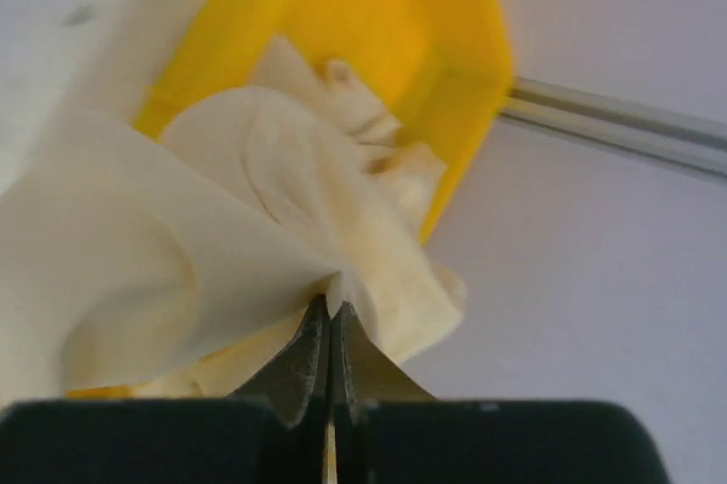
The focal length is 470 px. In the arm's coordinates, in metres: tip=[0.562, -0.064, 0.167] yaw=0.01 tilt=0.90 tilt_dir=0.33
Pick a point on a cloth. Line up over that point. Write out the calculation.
Cloth: at (134, 258)
Going straight down, the gripper lands at: (309, 295)
Gap right in the image ≈ -0.030 m
Gap up in the image ≈ 0.007 m
Image right, in the arm's axes = (cos(yaw), sin(yaw)) = (cos(0.01), sin(0.01)) = (1.000, 0.010)
Image up, in the arm's axes = (-sin(yaw), cos(yaw)) = (-0.010, 1.000)
Move = gap right × image right + gap up × image up = -0.030 × (1.000, 0.010) + 0.007 × (-0.010, 1.000) = (-0.030, 0.007) m
Target = tip + move = (0.562, -0.064) + (-0.030, 0.007) = (0.532, -0.057) m
Length of the move = √((-0.030)² + 0.007²) = 0.031 m
Lined up to begin with (within 0.02 m)? 0.031 ≥ 0.02, so no
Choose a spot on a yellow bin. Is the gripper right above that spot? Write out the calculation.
Yellow bin: at (410, 16)
Going straight down, the gripper lands at: (309, 295)
Gap right in the image ≈ 0.245 m
Gap up in the image ≈ 0.039 m
Image right, in the arm's axes = (cos(yaw), sin(yaw)) = (cos(0.01), sin(0.01)) = (1.000, 0.010)
Image up, in the arm's axes = (-sin(yaw), cos(yaw)) = (-0.010, 1.000)
Move = gap right × image right + gap up × image up = 0.245 × (1.000, 0.010) + 0.039 × (-0.010, 1.000) = (0.245, 0.041) m
Target = tip + move = (0.562, -0.064) + (0.245, 0.041) = (0.807, -0.023) m
Length of the move = √(0.245² + 0.041²) = 0.248 m
Lined up (within 0.02 m)? 0.248 ≥ 0.02, so no
